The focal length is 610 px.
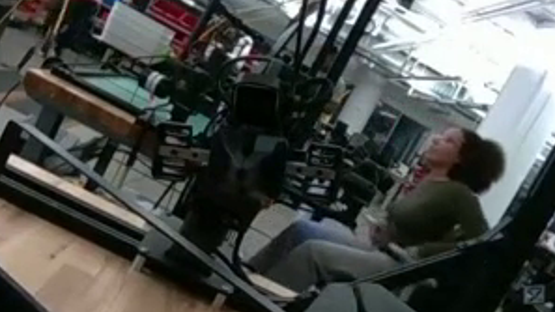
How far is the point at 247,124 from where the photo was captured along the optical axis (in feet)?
2.110

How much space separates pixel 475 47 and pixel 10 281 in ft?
17.270

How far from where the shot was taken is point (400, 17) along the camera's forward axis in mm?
5246

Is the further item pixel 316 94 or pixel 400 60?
pixel 400 60

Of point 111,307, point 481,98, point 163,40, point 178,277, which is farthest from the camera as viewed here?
point 481,98

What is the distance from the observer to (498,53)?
5127 millimetres

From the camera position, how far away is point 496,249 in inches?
29.49

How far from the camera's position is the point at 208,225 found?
74.0 centimetres

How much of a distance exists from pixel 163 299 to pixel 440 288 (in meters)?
0.359

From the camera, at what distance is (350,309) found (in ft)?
0.293

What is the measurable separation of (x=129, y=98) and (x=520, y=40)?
406.0 cm

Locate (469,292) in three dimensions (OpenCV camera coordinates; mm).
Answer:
(249, 176, 759)

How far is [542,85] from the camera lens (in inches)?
186.74

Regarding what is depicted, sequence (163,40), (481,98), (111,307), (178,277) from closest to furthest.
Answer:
(111,307)
(178,277)
(163,40)
(481,98)

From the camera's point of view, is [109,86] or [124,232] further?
[109,86]

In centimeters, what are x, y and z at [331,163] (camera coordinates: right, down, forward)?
(5.6, 0.8, 62.1)

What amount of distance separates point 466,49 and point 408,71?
525mm

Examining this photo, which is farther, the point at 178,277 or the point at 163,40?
the point at 163,40

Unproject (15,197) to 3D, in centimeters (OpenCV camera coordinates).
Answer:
(-30.7, 5.0, 72.7)

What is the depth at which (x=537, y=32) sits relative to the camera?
5.018 metres

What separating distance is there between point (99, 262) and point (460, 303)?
1.477ft

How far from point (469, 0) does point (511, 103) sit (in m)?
0.967

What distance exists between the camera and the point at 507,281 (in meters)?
0.748
